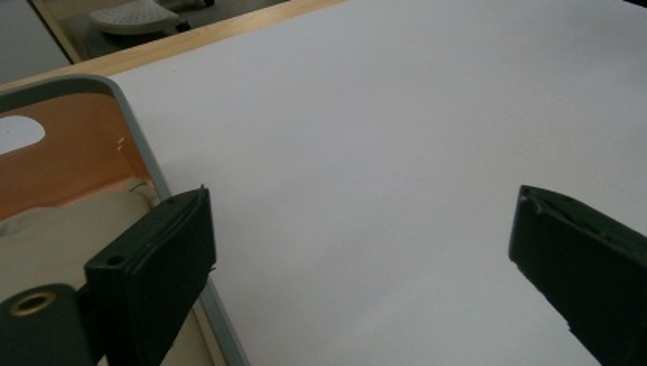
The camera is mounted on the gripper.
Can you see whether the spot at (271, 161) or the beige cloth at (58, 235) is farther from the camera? The spot at (271, 161)
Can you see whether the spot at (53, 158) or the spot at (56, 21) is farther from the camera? The spot at (56, 21)
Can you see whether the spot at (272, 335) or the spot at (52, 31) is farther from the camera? The spot at (52, 31)
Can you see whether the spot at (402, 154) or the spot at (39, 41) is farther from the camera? The spot at (39, 41)
